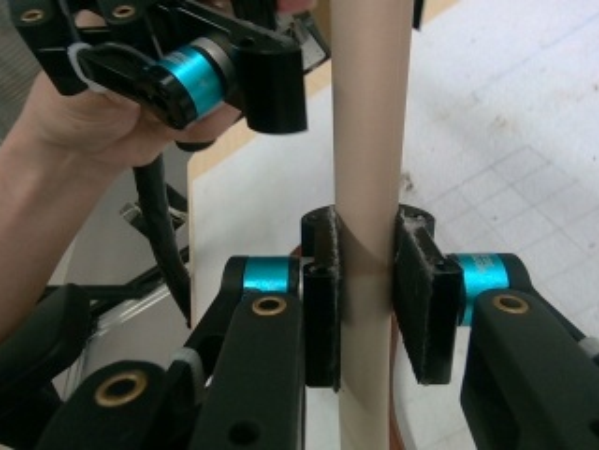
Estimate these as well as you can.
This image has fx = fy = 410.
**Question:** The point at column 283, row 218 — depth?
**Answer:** Around 30.9cm.

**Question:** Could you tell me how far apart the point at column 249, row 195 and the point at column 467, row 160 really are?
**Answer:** Just about 18.1cm.

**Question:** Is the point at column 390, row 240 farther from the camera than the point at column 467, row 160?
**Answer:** No.

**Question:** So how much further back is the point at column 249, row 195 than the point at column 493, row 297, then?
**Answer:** The point at column 249, row 195 is farther by 28.4cm.

